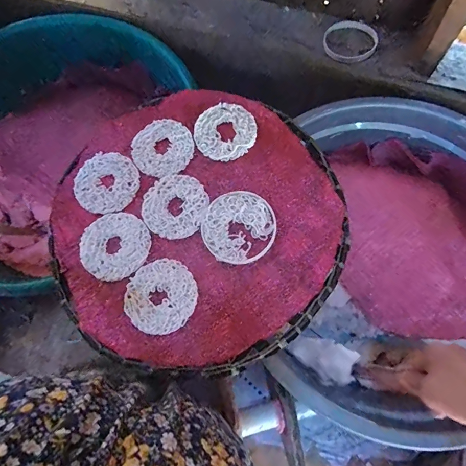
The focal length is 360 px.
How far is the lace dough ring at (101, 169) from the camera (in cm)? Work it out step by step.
Edges: (73, 182), (139, 182)
Physical span ~ 8.5 cm
Apparent span = 139 - 73 = 66 px
Distance = focal length * physical span / apparent span = 360 * 8.5 / 66 = 46.4 cm
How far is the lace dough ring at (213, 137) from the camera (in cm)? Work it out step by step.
Edges: (193, 131), (257, 131)
Physical span ~ 8.4 cm
Apparent span = 257 - 193 = 64 px
Distance = focal length * physical span / apparent span = 360 * 8.4 / 64 = 47.2 cm
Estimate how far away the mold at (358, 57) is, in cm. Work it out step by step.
Edges: (322, 42), (378, 42)
Physical span ~ 9.7 cm
Apparent span = 378 - 322 = 56 px
Distance = focal length * physical span / apparent span = 360 * 9.7 / 56 = 62.4 cm
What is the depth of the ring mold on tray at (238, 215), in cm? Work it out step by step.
Edges: (200, 228), (276, 228)
Physical span ~ 9.1 cm
Apparent span = 276 - 200 = 76 px
Distance = focal length * physical span / apparent span = 360 * 9.1 / 76 = 43.1 cm
